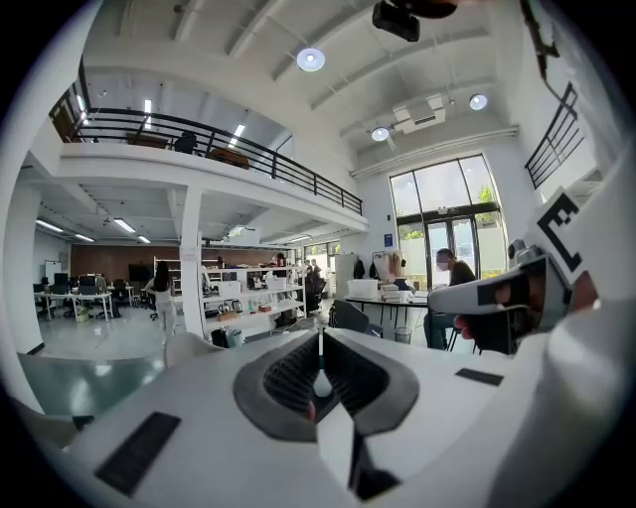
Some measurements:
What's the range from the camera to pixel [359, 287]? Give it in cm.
187.6
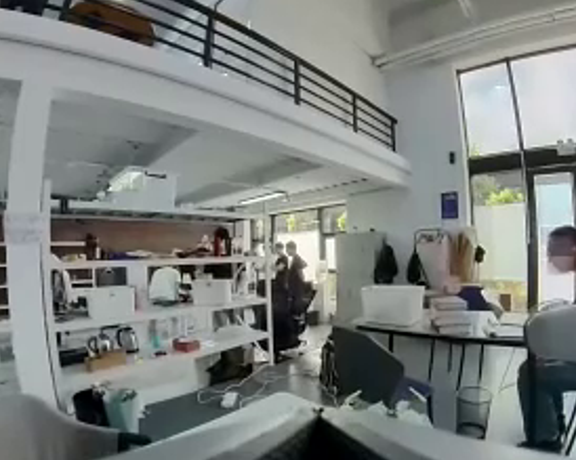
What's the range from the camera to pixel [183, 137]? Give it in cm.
334.1
